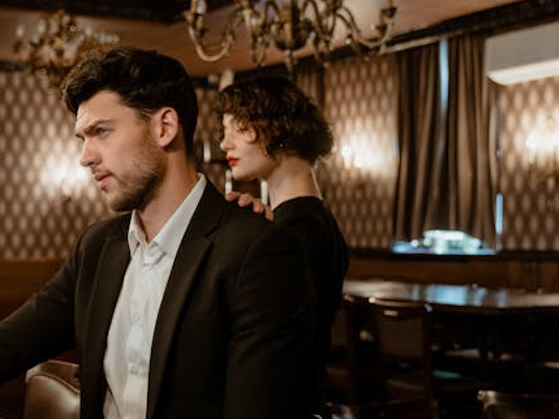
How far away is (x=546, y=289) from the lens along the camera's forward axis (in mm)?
7974

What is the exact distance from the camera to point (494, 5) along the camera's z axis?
8189mm

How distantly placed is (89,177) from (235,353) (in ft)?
31.7

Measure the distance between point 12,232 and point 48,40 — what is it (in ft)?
12.7

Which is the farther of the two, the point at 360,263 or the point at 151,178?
the point at 360,263

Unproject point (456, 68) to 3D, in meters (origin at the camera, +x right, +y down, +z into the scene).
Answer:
(1.57, -1.26, 8.73)

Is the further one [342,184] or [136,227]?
[342,184]

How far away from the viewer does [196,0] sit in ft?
18.0

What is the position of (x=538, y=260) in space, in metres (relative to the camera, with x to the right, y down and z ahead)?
(2.11, 0.42, 8.05)

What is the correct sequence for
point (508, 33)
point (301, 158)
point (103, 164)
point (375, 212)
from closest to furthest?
point (103, 164)
point (301, 158)
point (508, 33)
point (375, 212)

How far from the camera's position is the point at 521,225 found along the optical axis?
8.22 m

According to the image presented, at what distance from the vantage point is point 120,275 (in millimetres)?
1931

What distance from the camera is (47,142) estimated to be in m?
10.8

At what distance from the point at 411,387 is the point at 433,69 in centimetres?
466

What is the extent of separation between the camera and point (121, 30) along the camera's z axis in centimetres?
921

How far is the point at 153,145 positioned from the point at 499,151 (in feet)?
22.7

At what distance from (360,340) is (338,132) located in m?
4.83

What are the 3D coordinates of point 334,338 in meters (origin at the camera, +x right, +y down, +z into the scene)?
(0.31, 0.73, 5.50)

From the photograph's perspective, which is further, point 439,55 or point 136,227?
point 439,55

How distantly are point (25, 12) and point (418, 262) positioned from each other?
423 centimetres

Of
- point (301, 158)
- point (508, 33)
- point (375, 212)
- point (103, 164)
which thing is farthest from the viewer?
point (375, 212)

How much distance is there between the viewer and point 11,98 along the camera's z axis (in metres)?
10.7

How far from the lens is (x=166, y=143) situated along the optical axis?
1.86 meters
